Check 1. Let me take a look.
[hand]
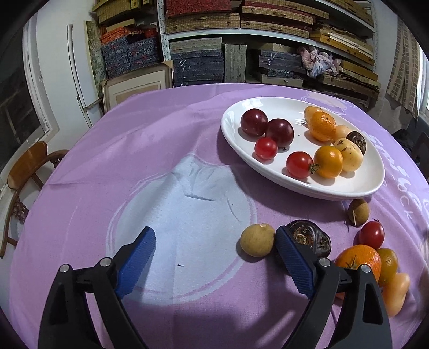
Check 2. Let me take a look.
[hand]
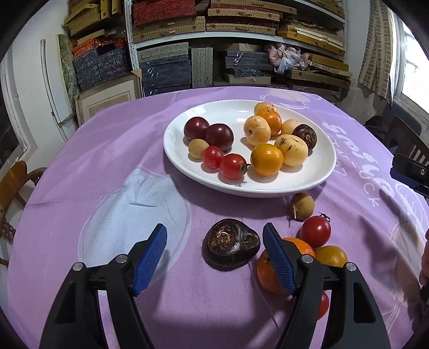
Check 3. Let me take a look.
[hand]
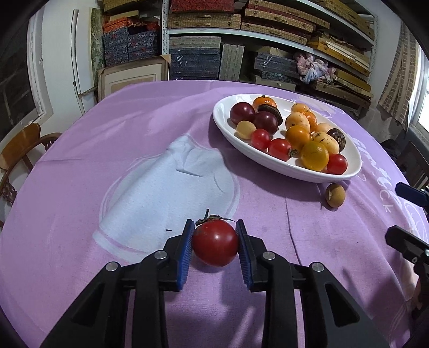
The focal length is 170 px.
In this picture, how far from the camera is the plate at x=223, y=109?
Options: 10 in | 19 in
10 in

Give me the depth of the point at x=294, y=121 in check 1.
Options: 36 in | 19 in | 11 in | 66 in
11 in

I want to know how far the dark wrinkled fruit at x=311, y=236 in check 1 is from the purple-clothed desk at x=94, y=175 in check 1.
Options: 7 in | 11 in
11 in

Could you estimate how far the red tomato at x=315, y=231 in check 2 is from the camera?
5 in

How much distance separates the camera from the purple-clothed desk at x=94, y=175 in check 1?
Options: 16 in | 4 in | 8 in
8 in

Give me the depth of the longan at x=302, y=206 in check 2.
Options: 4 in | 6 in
6 in

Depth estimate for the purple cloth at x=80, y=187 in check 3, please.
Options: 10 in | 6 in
6 in

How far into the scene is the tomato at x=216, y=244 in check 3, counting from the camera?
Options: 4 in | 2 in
4 in

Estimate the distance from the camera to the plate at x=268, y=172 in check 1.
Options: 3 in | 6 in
6 in

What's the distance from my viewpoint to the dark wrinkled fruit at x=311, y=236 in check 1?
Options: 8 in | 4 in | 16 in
4 in

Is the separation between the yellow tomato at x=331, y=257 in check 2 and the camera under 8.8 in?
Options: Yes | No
Yes

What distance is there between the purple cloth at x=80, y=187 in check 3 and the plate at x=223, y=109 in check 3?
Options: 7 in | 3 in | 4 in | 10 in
10 in

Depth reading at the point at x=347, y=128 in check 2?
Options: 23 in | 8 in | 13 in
13 in

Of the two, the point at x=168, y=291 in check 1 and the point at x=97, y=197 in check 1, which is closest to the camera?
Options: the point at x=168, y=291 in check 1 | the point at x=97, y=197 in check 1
the point at x=168, y=291 in check 1

